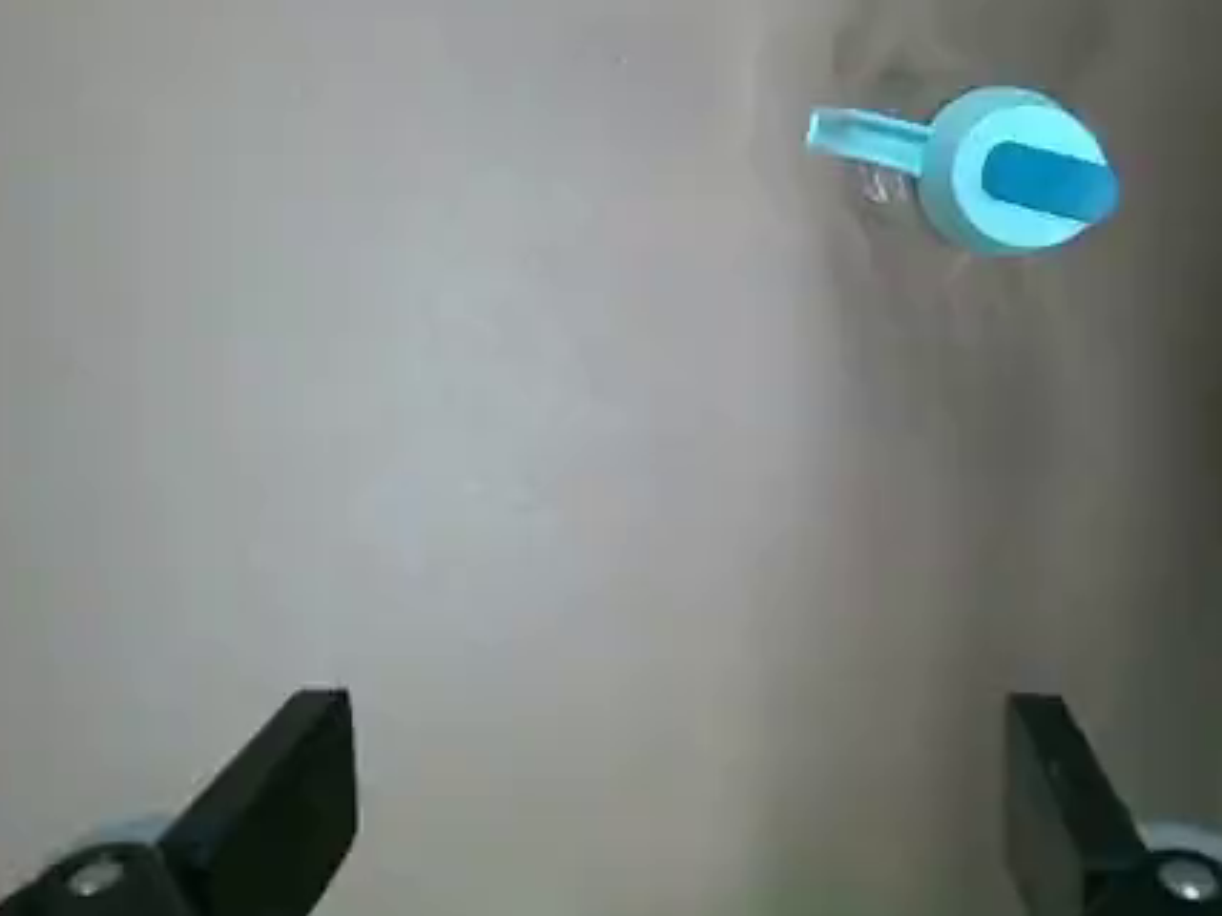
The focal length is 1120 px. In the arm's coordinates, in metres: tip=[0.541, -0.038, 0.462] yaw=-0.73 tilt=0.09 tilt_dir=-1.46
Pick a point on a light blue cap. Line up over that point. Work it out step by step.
Light blue cap: at (1017, 178)
Spot straight below the gripper: (690, 290)
Error right in the image ≈ 0.122 m
Error up in the image ≈ 0.066 m
Image right, in the arm's axes = (cos(yaw), sin(yaw)) = (cos(-0.73), sin(-0.73)) = (0.745, -0.667)
Image up, in the arm's axes = (-sin(yaw), cos(yaw)) = (0.667, 0.745)
Move = error right · image right + error up · image up = 0.122 · (0.745, -0.667) + 0.066 · (0.667, 0.745) = (0.135, -0.032) m
Goal = tip + move = (0.541, -0.038) + (0.135, -0.032) = (0.676, -0.070) m
Length of the move = √(0.135² + (-0.032)²) = 0.139 m
Already lined up (within 0.02 m)? 0.139 ≥ 0.02, so no
